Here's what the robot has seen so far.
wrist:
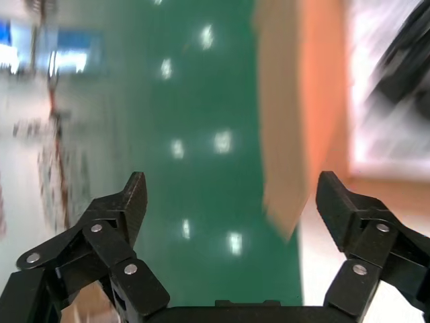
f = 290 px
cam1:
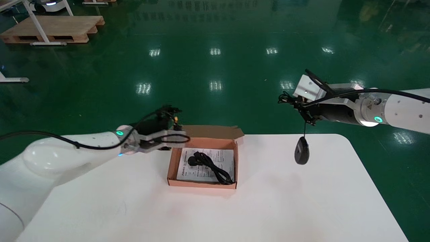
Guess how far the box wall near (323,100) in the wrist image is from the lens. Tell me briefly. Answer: Depth: 25.5 cm.
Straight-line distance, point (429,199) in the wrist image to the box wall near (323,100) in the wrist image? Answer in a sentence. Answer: I'd say 11.3 cm.
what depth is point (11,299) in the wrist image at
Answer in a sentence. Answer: Point (11,299) in the wrist image sits about 7.9 cm away.
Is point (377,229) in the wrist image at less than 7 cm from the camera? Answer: no
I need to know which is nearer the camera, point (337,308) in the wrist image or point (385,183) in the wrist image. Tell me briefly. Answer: Should be point (337,308) in the wrist image.
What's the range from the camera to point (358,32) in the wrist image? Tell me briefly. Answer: Estimated at 24.7 cm.
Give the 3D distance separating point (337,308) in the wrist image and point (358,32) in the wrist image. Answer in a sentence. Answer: It comes to 24.5 cm.
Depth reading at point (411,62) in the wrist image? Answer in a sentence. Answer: I'd say 21.4 cm.
